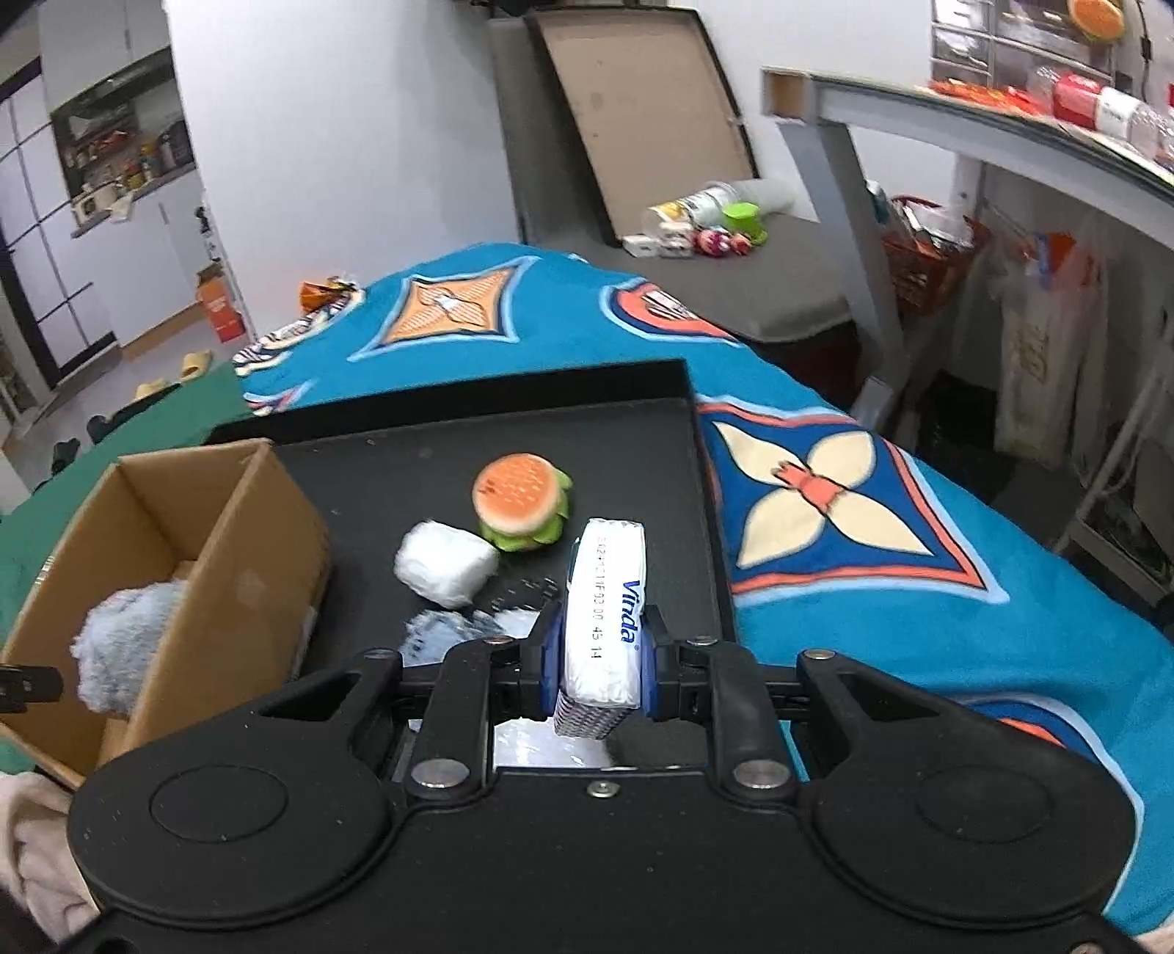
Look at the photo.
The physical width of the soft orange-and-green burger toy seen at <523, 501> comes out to five centimetres.
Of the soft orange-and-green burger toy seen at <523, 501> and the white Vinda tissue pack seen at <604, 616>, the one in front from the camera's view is the white Vinda tissue pack.
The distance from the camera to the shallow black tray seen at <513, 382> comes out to thirty-seven centimetres.
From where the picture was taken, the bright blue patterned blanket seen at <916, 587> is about twenty-five centimetres away.
